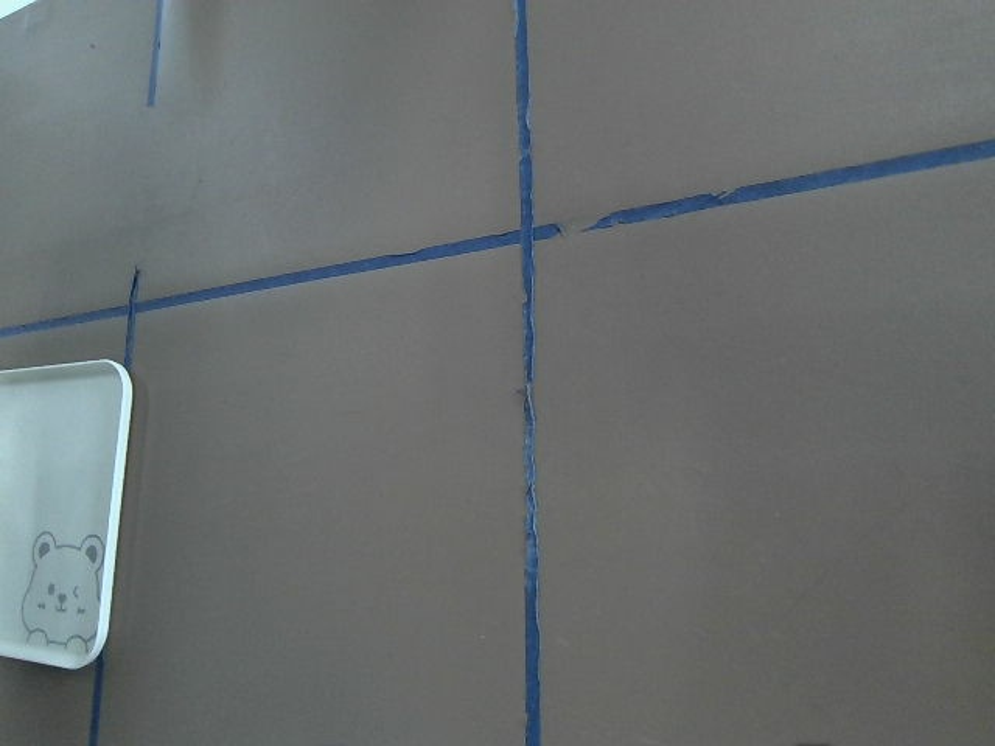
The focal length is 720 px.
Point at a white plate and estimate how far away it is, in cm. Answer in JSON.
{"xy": [64, 412], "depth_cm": 68.0}
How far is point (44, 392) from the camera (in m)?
0.70
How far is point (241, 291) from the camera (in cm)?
60.7
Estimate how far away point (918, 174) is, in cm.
39.4
